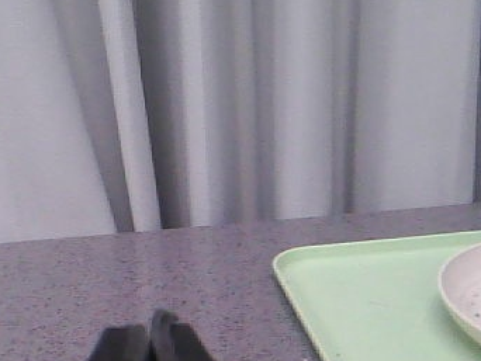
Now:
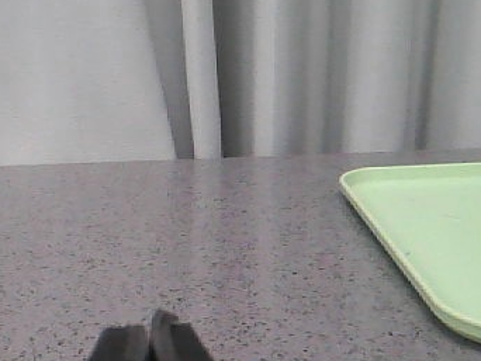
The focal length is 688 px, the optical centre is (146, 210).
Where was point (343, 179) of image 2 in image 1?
[276, 262]
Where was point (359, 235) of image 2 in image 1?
[293, 329]
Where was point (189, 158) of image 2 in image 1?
[129, 231]
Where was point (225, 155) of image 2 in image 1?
[164, 225]
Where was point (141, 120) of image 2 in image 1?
[80, 197]
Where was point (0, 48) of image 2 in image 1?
out of view
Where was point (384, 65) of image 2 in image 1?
[310, 137]
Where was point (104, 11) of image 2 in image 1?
[38, 97]
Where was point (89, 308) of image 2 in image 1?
out of view
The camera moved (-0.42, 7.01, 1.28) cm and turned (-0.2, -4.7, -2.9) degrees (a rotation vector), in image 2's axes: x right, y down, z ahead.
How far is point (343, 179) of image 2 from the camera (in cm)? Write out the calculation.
Match in image 1: (276, 262)
Lens distortion: small
With the camera's turn undone = (276, 262) rotated by (0.2, 4.7, 2.9) degrees = (333, 269)
Parallax in y = 269 - 179 = 90 px
Pixels from centre = 269 - 210 = 59 px
Depth = (focal length · move down - pixels from centre · move ahead) / parallax = (688 · 7.01 - 59 · 1.28) / 90 = (4822.88 - 75.52) / 90 = 4747.36 / 90 = 52.7 cm
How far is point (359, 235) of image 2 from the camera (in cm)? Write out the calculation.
Match in image 1: (293, 329)
Lens distortion: small
With the camera's turn undone = (293, 329) rotated by (0.2, 4.7, 2.9) degrees = (347, 338)
Parallax in y = 338 - 235 = 103 px
Pixels from centre = 338 - 210 = 128 px
Depth = (focal length · move down - pixels from centre · move ahead) / parallax = (688 · 7.01 - 128 · 1.28) / 103 = (4822.88 - 163.84) / 103 = 4659.04 / 103 = 45.2 cm
